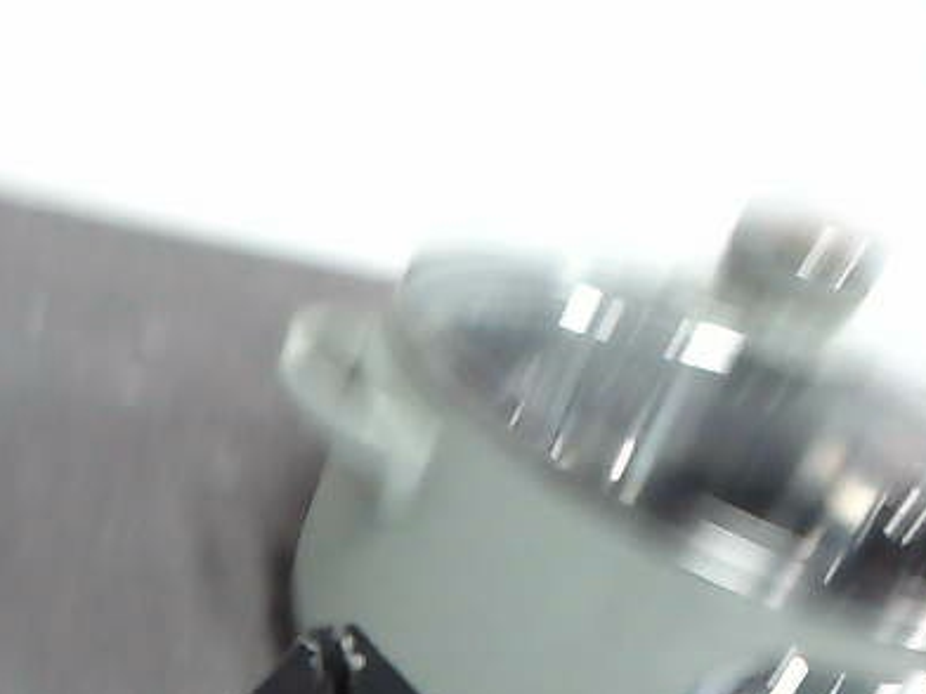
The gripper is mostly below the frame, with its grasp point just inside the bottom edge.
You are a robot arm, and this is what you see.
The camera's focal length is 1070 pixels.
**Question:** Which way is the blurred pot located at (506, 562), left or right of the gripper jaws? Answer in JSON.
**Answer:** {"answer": "right"}

